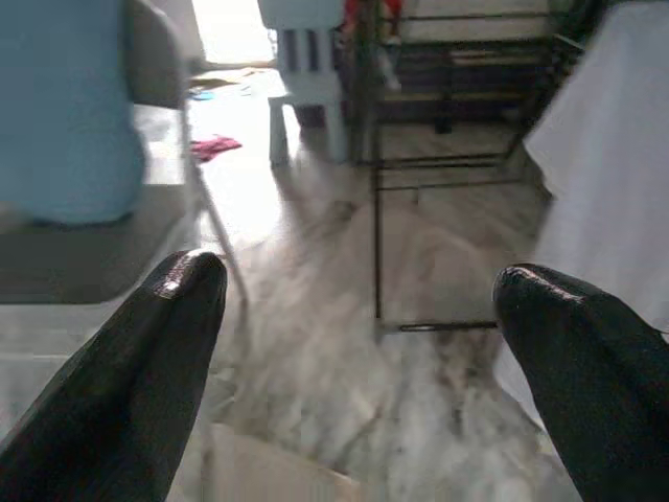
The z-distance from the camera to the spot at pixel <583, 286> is eight centimetres.
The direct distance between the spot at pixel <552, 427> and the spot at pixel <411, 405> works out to eighty-three centimetres.
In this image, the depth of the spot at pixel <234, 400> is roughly eighty-eight centimetres.
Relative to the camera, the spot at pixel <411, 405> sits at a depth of eighty-six centimetres.
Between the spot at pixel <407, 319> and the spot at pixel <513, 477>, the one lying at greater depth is the spot at pixel <407, 319>.
